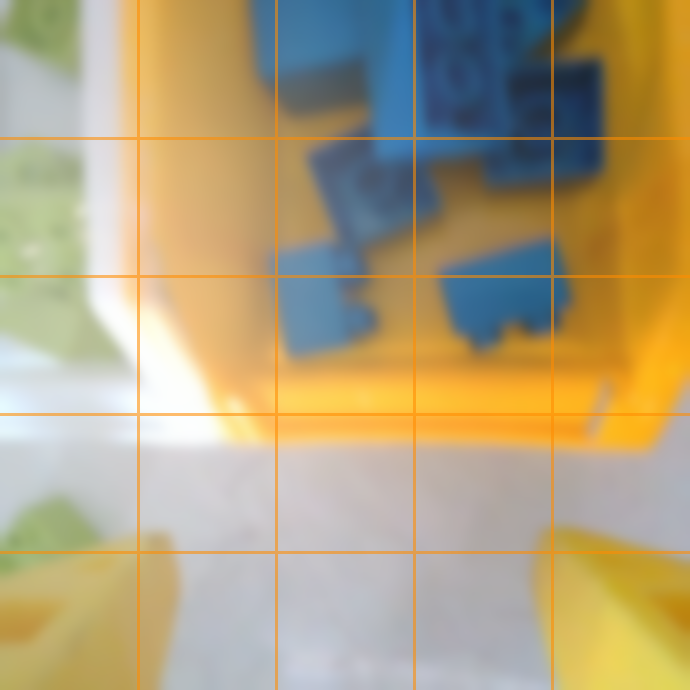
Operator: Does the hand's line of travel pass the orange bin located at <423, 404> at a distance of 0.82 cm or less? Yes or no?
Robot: No.
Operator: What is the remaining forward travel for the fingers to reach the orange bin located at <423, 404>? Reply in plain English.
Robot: 5.8 cm forward.
